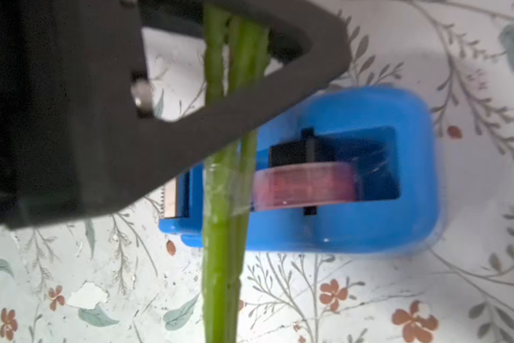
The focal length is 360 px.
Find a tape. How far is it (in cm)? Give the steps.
Position in the image: (302, 186)
Edges: (302, 163), (306, 206)
Apparent size = √((306 - 302)² + (206 - 163)²) = 43 px
Physical size ≈ 1.3 cm
Distance from the camera = focal length · physical size / apparent size = 360 · 1.3 / 43 = 10.9 cm
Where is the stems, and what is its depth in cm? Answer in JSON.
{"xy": [227, 186], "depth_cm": 9.6}
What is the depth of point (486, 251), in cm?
14.6
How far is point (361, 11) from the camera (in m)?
0.181
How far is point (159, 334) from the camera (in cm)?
19.6
